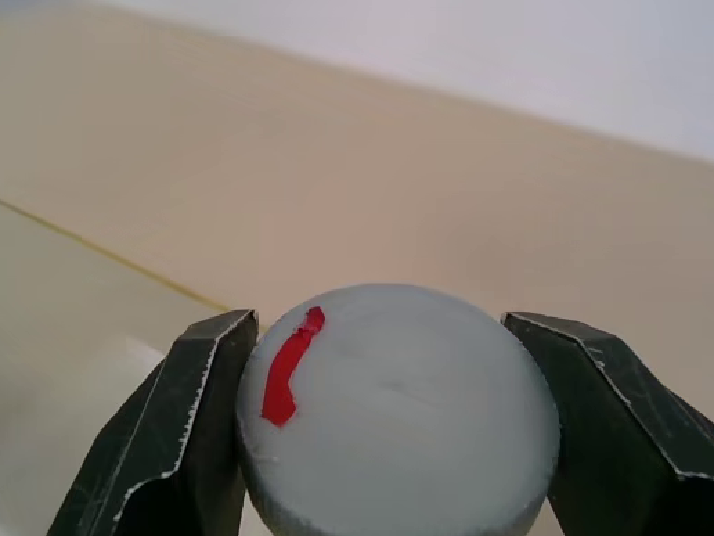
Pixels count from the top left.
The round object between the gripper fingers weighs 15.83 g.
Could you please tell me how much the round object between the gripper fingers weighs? It weighs 15.83 g.
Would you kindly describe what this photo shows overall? Two dark, worn gripper fingers are on either side of a round, pale grey object with a red mark on its upper left. Behind them are blurry beige and pale areas, with a thin yellowish line running diagonally at the left.
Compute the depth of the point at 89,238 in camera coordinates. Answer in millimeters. It's roughly 319 mm from the lens.
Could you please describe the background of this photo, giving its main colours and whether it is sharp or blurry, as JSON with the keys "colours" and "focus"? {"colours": ["beige", "pale white"], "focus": "blurry"}
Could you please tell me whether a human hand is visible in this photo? No, there is no human hand visible.
